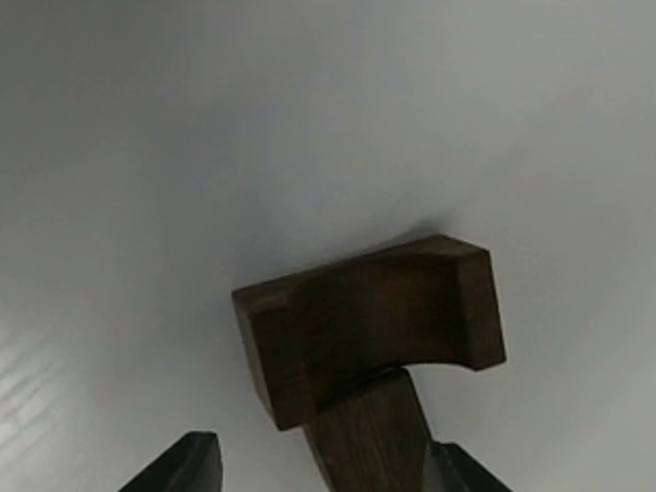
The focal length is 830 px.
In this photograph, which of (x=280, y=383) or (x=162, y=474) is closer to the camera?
(x=162, y=474)

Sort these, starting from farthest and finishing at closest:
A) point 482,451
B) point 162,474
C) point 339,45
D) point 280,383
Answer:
point 482,451 → point 339,45 → point 280,383 → point 162,474

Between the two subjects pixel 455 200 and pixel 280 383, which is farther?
pixel 455 200

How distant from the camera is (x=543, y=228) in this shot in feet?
0.75

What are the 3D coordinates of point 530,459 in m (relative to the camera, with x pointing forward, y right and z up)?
(0.238, 0.060, -0.063)

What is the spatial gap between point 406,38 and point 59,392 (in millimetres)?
121

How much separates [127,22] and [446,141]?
8.3cm

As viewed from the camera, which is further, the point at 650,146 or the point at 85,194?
the point at 650,146

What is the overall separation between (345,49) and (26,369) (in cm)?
10.9

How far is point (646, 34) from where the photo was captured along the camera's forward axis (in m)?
0.23

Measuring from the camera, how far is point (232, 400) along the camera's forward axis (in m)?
0.21

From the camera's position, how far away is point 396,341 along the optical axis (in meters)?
0.21

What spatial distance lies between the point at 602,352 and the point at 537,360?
21mm

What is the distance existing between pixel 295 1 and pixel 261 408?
0.331ft

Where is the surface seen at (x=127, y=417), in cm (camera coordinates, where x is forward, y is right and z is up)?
(20.5, -5.1, -4.3)

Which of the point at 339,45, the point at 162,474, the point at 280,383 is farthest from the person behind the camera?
the point at 339,45

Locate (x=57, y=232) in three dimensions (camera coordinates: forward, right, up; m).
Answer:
(0.195, -0.063, 0.003)

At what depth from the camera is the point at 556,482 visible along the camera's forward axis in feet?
0.79

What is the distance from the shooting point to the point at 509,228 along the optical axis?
0.739ft

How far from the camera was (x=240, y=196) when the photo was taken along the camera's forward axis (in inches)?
8.08

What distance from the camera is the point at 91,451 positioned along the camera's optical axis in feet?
0.67

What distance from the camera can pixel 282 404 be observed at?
0.19m

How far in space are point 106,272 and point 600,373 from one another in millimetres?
142
